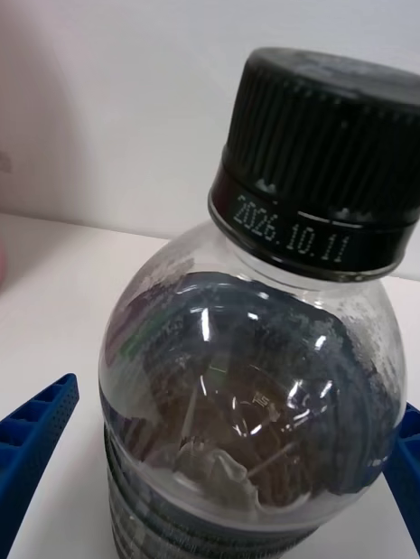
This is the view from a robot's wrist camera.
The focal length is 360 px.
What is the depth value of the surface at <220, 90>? 24.6 cm
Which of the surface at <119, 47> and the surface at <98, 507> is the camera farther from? the surface at <119, 47>
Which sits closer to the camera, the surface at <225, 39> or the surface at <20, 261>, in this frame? the surface at <225, 39>
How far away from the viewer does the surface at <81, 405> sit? 19.6 cm
